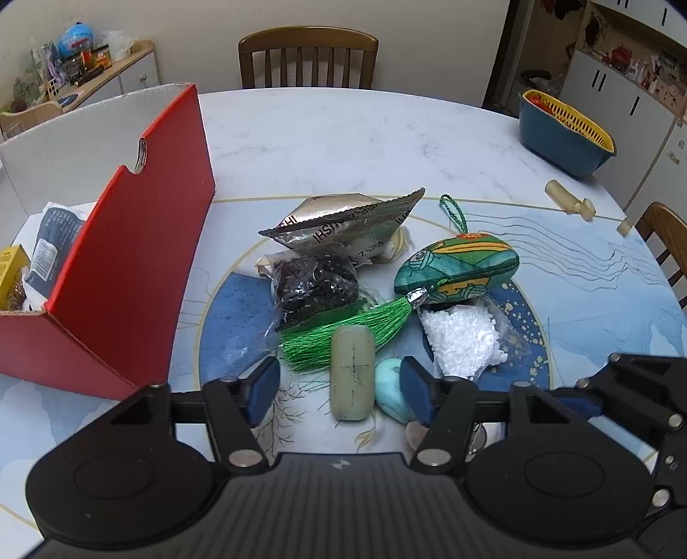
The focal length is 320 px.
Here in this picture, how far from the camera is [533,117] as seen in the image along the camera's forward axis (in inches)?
13.77

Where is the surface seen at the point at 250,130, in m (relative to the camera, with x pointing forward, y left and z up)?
(0.357, 0.112, 0.195)

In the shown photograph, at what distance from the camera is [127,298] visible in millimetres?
133

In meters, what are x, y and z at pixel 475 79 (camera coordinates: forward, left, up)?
(1.014, -0.544, 0.834)

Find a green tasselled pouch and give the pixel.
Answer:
[457,267]

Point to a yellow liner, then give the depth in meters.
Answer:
(573,120), 0.403 meters

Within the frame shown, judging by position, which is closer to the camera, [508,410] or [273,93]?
[508,410]

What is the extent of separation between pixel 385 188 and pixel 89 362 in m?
0.277

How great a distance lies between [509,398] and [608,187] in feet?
7.650

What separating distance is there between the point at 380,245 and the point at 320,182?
12.3 cm

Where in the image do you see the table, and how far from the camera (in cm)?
[326,133], 35.7 cm

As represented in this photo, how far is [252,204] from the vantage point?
10.70 inches

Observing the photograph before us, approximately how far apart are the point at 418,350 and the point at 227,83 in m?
1.176

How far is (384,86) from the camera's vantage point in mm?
1042

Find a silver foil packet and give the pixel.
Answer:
(344, 217)

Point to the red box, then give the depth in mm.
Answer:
[125,275], 132 mm

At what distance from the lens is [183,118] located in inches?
7.34

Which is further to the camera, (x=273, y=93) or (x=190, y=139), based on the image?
(x=273, y=93)

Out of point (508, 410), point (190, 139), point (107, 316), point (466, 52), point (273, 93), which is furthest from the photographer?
point (466, 52)

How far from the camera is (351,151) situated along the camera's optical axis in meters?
0.337

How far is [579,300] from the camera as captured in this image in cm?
23.6

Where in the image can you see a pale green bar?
(352, 372)

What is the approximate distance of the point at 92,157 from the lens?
0.742 feet
